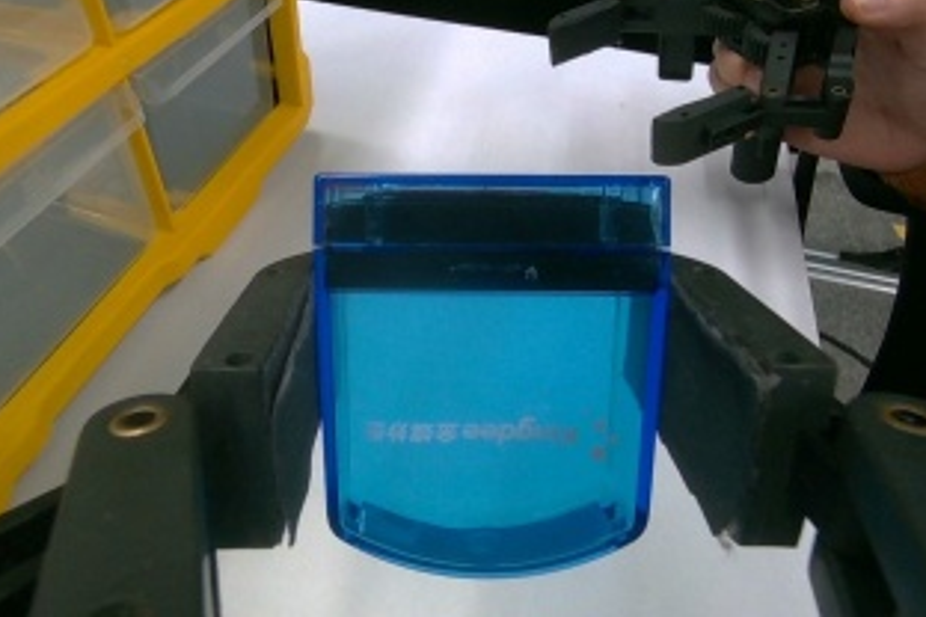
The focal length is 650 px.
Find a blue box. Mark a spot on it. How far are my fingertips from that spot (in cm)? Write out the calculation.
Where the fingertips would meet: at (476, 304), depth: about 11.4 cm
Blue box: at (494, 280), depth: about 8.1 cm
Forward = object depth - fingertip depth = 8.1 - 11.4 = -3.3 cm
Right of the fingertips: about 0.0 cm
Down from the fingertips: about -0.5 cm
Total distance = sqrt(forward^2 + right^2 + down^2) = sqrt((-3.3)^2 + 0.0^2 + (-0.5)^2) = 3.3 cm
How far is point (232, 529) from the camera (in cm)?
7.1
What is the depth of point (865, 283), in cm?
121.2
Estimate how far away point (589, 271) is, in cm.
8.1
